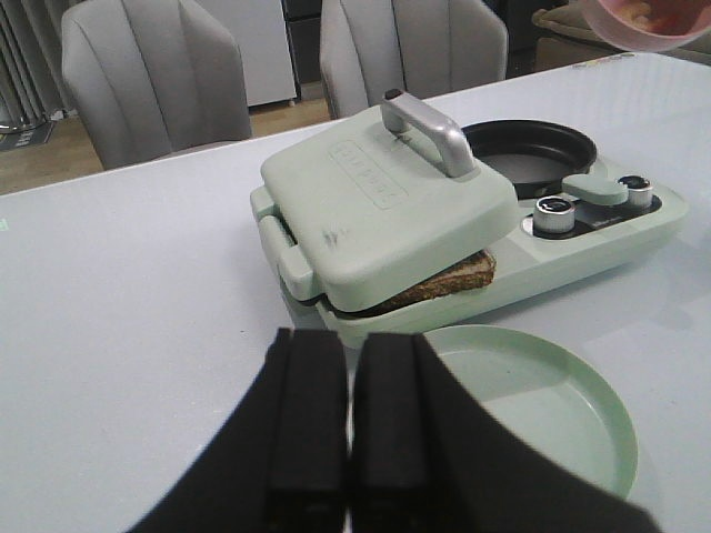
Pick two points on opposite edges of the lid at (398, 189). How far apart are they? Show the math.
Real size ≈ 18.5 cm
Opposite edges: (271, 259), (470, 151)
Apparent size = √((470 - 271)² + (259 - 151)²) = 226 px
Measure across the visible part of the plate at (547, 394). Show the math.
Real size ≈ 15.4 cm
Opposite edges: (451, 326), (637, 462)
Apparent size = √((637 - 451)² + (462 - 326)²) = 230 px
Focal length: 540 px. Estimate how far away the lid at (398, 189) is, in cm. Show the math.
Distance from the camera = focal length × real size / apparent size = 540 × 18.5 / 226 = 44.2 cm
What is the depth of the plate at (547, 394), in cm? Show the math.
Distance from the camera = focal length × real size / apparent size = 540 × 15.4 / 230 = 36.2 cm
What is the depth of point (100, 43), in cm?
151.7
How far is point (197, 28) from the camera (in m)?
1.59
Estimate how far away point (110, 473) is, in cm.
38.1
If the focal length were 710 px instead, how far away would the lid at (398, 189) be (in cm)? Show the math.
Distance from the camera = focal length × real size / apparent size = 710 × 18.5 / 226 = 58.1 cm
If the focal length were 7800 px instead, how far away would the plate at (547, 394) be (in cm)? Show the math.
Distance from the camera = focal length × real size / apparent size = 7800 × 15.4 / 230 = 522.3 cm
